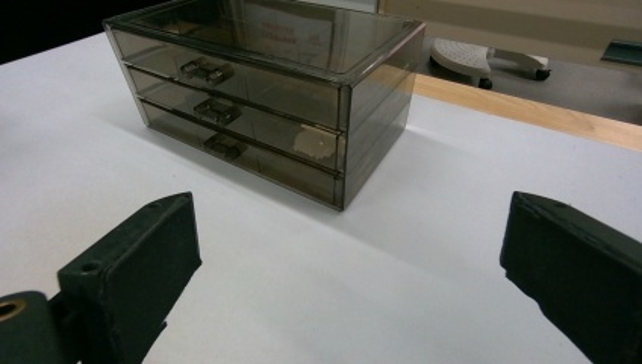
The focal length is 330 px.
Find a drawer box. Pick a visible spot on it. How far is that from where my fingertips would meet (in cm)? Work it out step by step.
Where the fingertips would meet: pixel (346, 201), depth ~ 11.2 cm
Drawer box: pixel (273, 81), depth ~ 21.0 cm
Forward = object depth - fingertip depth = 21.0 - 11.2 = 9.8 cm
Right of the fingertips ~ -3.9 cm
Down from the fingertips ~ -7.0 cm
Distance = sqrt(forward**2 + right**2 + down**2) = sqrt(9.8**2 + (-3.9)**2 + (-7.0)**2) = 12.7 cm
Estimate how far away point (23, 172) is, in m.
0.292
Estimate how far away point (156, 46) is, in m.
0.253
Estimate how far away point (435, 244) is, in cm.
22.8
